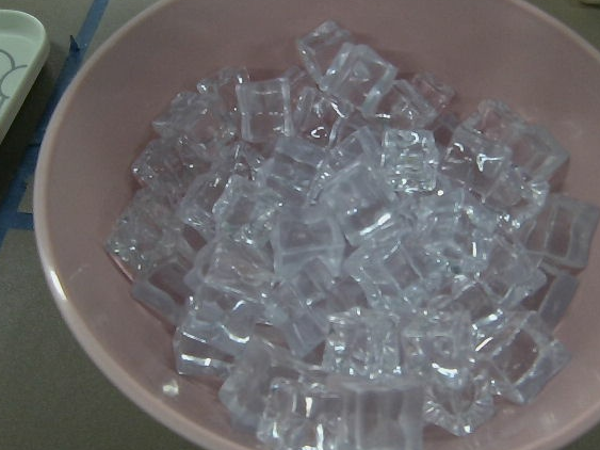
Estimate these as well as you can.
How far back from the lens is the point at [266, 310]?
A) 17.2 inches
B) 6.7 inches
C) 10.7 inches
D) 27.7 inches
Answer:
B)
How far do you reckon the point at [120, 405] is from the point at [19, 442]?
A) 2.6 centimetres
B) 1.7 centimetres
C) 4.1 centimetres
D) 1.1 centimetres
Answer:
C)
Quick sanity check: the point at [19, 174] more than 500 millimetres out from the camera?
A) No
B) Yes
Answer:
A)
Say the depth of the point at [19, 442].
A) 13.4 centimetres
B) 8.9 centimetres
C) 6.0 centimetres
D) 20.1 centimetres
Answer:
D)
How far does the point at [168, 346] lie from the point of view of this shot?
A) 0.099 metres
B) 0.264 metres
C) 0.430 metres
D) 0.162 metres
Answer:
D)
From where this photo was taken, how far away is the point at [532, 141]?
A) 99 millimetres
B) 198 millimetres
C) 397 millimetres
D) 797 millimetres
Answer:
B)
